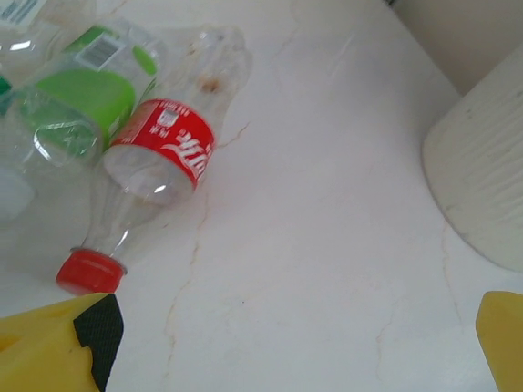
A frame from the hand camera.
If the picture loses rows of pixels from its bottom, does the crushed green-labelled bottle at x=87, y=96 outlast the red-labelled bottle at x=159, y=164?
yes

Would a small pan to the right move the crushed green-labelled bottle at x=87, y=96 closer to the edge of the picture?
yes

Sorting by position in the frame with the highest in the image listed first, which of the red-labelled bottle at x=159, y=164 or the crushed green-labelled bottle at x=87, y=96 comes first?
the crushed green-labelled bottle

